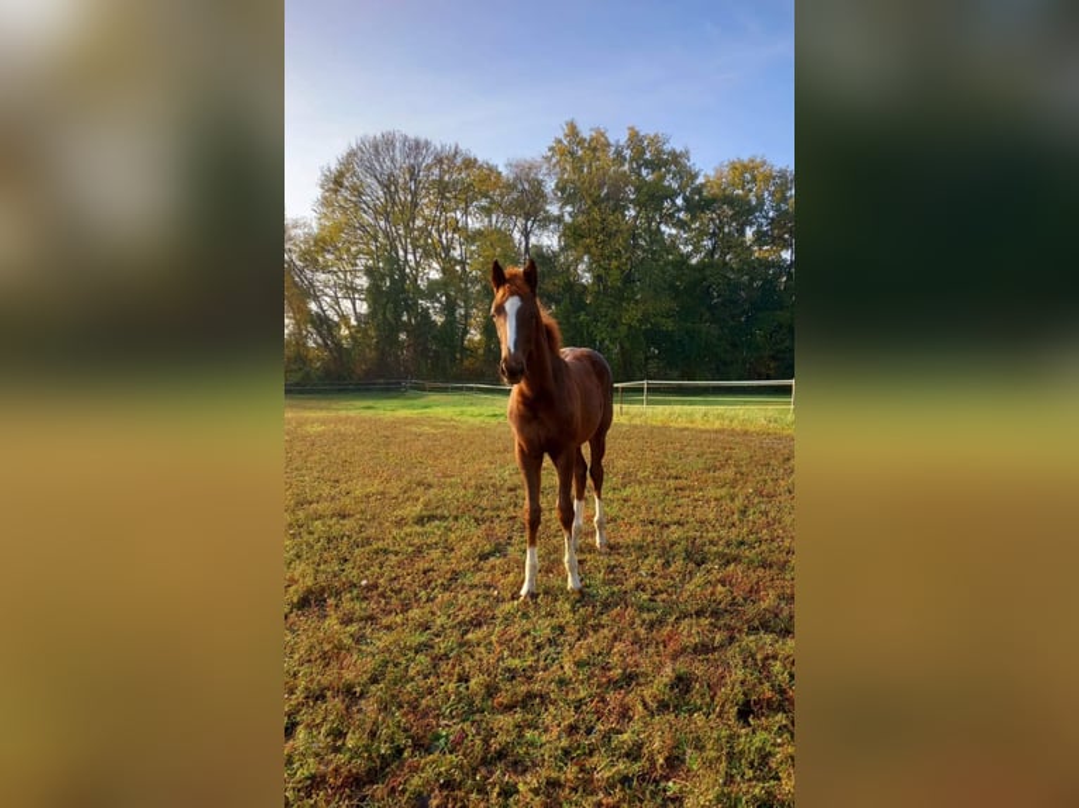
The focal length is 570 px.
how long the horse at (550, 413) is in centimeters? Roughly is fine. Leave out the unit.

158

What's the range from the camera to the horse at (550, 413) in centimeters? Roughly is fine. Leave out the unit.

268

